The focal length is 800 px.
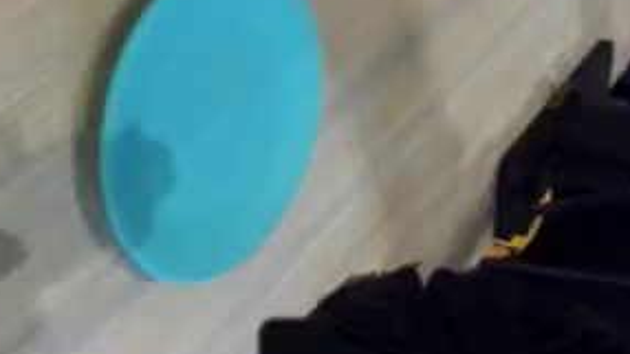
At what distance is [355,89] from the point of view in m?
0.365

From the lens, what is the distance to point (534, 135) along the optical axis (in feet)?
1.899

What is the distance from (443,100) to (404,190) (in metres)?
0.055

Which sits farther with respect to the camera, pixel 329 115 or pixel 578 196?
pixel 578 196

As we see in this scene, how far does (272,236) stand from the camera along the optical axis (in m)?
0.337

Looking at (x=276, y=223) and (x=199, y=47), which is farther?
(x=276, y=223)

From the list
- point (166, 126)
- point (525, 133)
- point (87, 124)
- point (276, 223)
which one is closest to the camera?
point (87, 124)

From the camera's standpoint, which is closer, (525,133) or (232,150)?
(232,150)

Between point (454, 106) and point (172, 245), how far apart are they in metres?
0.239

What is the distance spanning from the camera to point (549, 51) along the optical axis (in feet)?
1.896

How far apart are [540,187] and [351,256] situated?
24.5cm

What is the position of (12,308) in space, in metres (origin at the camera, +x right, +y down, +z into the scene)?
(-0.089, 0.039, 0.226)

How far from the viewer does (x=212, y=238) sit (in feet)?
0.952

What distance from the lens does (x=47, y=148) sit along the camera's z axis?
0.223m

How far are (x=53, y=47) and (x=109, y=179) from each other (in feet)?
0.140

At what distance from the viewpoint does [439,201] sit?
48.3 centimetres

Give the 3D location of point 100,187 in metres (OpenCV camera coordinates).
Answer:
(-0.065, 0.003, 0.237)

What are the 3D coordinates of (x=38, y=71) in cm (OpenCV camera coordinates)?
(-7.5, -2.9, 21.5)

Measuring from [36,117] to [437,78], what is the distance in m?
0.260

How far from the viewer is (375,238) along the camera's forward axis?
0.423 metres

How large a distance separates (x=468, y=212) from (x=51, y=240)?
1.126 feet

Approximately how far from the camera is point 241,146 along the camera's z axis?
0.293m

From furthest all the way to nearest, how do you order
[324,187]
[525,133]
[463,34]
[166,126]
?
[525,133], [463,34], [324,187], [166,126]
